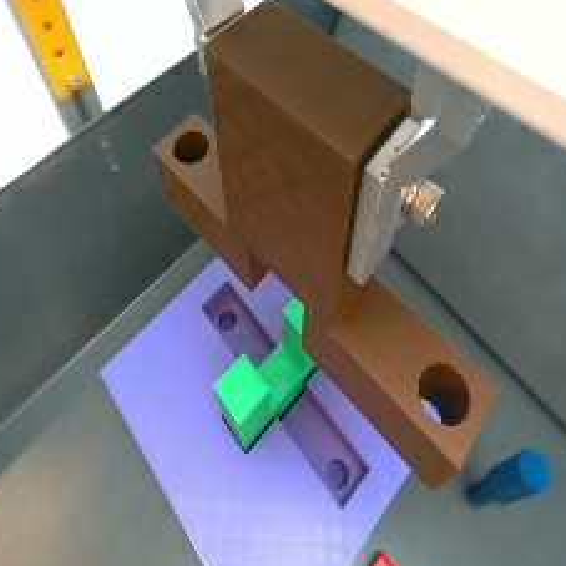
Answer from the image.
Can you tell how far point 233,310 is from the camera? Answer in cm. 39.5
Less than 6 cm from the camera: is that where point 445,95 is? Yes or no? no
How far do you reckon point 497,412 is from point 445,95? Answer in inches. 14.7
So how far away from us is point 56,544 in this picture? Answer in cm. 33.8
